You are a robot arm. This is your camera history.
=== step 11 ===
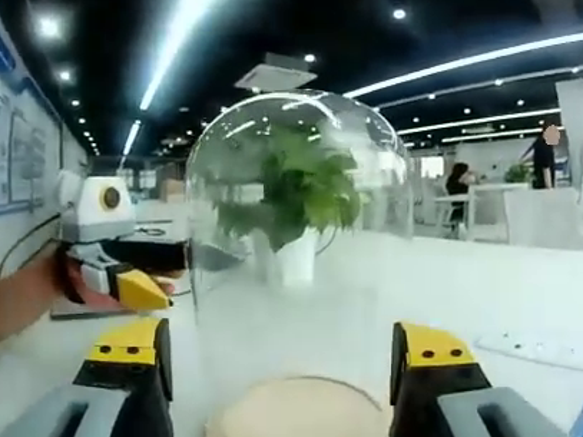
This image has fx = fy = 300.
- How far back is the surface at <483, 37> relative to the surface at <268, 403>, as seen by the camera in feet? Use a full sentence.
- Relative to the surface at <268, 403>, the surface at <483, 37> is further back by 7.7 feet.
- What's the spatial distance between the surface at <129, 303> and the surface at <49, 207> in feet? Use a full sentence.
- The surface at <129, 303> and the surface at <49, 207> are 16.9 feet apart.
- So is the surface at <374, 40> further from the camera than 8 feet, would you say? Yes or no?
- yes
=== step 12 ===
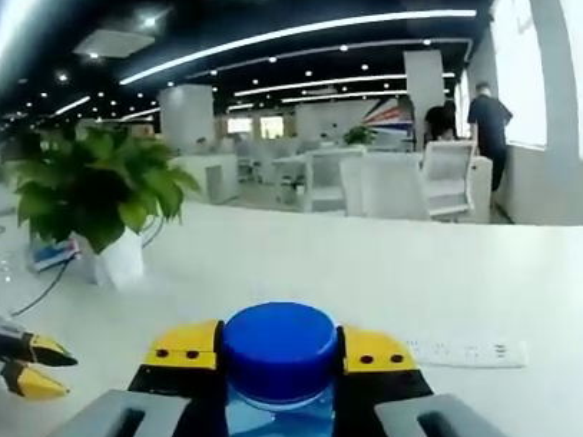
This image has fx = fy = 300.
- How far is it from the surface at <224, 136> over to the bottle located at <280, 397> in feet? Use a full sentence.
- The 3D distance between the surface at <224, 136> and the bottle located at <280, 397> comes to 17.1 feet.
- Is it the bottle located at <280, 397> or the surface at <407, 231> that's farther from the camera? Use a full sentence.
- In this photo, of the bottle located at <280, 397> and the surface at <407, 231>, the more distant one is the surface at <407, 231>.
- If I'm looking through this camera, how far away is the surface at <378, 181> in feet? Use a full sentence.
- Along the camera's viewing axis, the surface at <378, 181> is 4.6 feet out.
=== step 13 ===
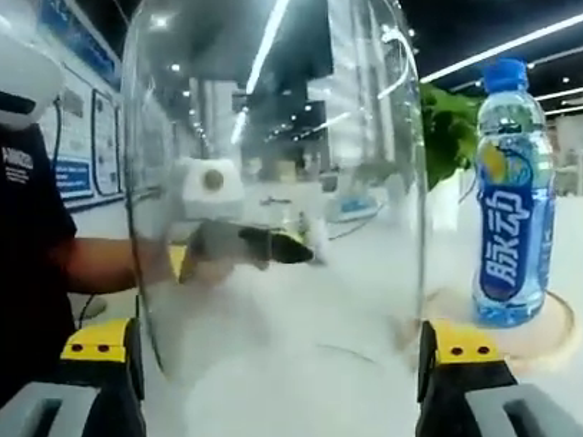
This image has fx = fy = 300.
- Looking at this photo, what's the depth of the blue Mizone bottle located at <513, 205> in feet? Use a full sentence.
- The z-distance from the camera to the blue Mizone bottle located at <513, 205> is 0.6 feet.
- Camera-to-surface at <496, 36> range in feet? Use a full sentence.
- Along the camera's viewing axis, the surface at <496, 36> is 9.1 feet out.
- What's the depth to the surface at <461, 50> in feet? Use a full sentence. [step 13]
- The surface at <461, 50> is at a depth of 11.0 feet.
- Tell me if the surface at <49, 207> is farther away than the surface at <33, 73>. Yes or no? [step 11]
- yes
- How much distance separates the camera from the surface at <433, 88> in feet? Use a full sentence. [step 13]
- From where the picture was taken, the surface at <433, 88> is about 1.7 feet away.
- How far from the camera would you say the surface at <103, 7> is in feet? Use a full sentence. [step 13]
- From where the picture was taken, the surface at <103, 7> is about 7.0 feet away.
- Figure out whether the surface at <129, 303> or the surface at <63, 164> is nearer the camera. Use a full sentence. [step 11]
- The nearer to the camera, of the surface at <63, 164> and the surface at <129, 303>, is the surface at <129, 303>.
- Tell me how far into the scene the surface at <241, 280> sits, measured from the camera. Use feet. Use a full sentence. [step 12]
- The surface at <241, 280> has a depth from the camera of 1.9 feet.
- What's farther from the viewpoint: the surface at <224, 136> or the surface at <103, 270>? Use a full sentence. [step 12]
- Of the surface at <224, 136> and the surface at <103, 270>, the more remote from the camera is the surface at <224, 136>.
